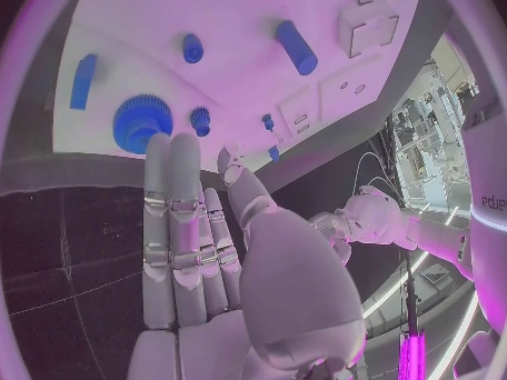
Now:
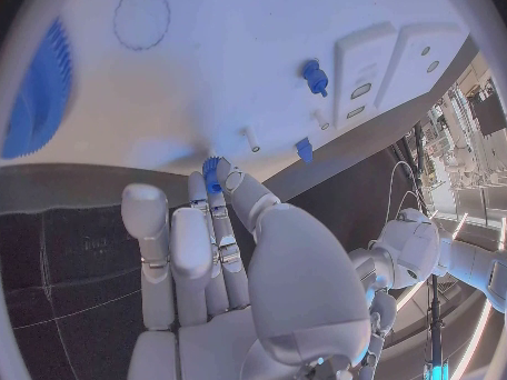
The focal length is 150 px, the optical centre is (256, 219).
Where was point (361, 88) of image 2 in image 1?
[300, 117]
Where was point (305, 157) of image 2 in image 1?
[275, 158]
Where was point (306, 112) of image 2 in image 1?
[269, 134]
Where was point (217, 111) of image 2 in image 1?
[222, 140]
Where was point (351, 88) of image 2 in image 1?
[293, 119]
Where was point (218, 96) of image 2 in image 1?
[223, 134]
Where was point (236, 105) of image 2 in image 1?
[230, 136]
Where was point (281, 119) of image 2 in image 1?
[255, 139]
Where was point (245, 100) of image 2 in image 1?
[234, 134]
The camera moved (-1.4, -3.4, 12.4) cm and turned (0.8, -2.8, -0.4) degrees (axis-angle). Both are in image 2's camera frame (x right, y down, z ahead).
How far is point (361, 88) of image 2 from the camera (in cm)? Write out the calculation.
Same point in image 1: (300, 117)
Lens distortion: too large to triangulate
Depth: about 10.2 cm
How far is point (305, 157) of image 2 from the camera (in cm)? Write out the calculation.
Same point in image 1: (275, 158)
Lens distortion: too large to triangulate
Depth: about 18.6 cm
